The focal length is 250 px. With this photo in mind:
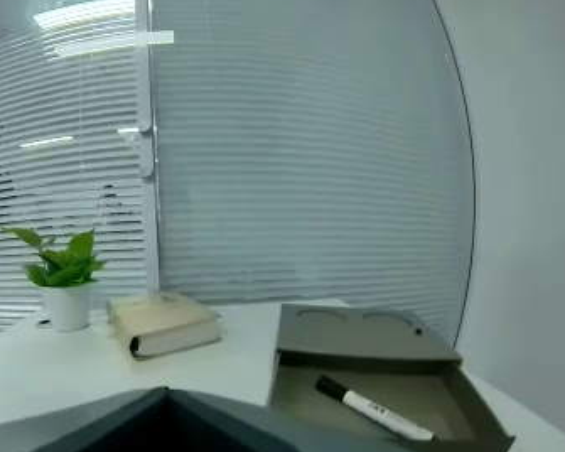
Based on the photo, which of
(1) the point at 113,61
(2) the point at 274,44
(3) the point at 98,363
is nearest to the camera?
(3) the point at 98,363

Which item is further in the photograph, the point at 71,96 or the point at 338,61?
the point at 338,61

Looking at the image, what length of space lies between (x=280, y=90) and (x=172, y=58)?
0.933 ft

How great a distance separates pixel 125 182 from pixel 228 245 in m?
0.292

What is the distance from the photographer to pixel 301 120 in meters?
0.679

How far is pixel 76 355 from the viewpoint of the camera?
0.885 feet

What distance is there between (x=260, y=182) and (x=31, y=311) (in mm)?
693

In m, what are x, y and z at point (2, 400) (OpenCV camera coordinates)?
(-0.307, 0.204, 0.128)

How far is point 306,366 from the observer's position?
12.44 inches

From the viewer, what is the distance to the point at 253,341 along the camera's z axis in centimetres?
41.0

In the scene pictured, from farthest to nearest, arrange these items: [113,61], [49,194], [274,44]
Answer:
[274,44] → [113,61] → [49,194]

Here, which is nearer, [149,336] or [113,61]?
[149,336]

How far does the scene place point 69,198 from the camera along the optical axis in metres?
0.463

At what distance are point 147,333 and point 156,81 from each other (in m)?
0.586

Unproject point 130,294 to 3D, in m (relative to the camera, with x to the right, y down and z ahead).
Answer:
(-0.356, 0.162, 0.518)

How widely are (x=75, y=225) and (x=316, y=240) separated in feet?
2.015

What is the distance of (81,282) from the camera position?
356 mm

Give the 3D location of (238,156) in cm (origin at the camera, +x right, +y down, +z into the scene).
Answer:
(-9.9, -17.2, 62.0)

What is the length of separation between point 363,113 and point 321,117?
139mm

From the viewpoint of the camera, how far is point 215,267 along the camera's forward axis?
0.601m

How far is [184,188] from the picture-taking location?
0.573 meters

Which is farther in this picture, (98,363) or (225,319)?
(225,319)

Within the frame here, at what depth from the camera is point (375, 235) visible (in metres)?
0.764
